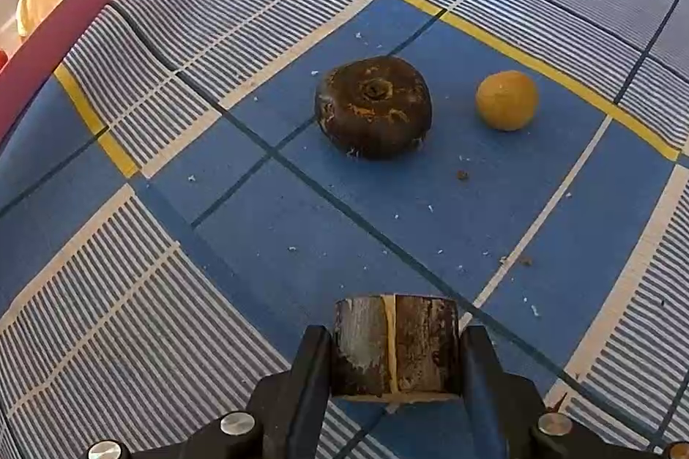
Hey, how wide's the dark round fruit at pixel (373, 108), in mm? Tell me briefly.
Just about 42mm.
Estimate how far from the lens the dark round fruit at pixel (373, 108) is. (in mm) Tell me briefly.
Approximately 153mm.
